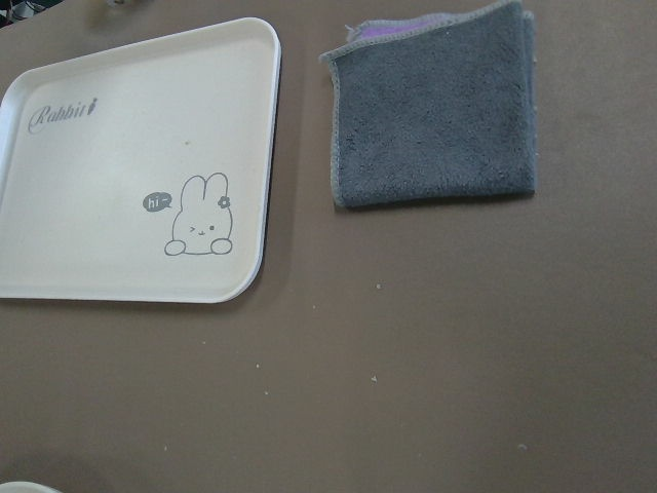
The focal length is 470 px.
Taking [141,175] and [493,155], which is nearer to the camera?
[493,155]

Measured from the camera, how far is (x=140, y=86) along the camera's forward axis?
0.42 m

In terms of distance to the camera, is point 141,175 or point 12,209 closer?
point 141,175

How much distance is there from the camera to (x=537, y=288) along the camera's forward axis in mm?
262

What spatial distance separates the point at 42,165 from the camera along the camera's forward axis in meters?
0.44

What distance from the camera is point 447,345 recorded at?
0.27m

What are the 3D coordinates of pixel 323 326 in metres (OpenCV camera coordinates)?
(-0.004, 0.052, 0.304)

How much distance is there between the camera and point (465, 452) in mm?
257

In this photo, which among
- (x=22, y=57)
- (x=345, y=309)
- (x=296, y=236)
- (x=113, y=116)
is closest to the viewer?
(x=345, y=309)

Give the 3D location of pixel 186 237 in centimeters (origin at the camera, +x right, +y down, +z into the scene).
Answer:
(-10.9, -0.5, 36.0)

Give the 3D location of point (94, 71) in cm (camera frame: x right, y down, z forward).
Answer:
(-22.1, -16.3, 44.5)

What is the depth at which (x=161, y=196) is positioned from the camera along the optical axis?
0.38m

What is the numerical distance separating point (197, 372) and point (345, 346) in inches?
4.37

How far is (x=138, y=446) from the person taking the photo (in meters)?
0.34

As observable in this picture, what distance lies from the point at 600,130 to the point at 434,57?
0.11 m

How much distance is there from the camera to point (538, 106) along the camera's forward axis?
11.22 inches

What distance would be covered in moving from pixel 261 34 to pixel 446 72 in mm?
157

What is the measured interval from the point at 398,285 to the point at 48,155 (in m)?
0.36

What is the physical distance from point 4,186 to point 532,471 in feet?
1.63

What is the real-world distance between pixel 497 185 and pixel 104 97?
356mm

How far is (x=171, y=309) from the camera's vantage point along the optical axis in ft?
1.15

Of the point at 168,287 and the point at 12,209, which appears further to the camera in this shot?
the point at 12,209

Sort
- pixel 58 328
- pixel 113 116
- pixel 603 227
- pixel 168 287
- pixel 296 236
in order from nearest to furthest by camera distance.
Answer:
pixel 603 227 < pixel 296 236 < pixel 168 287 < pixel 58 328 < pixel 113 116
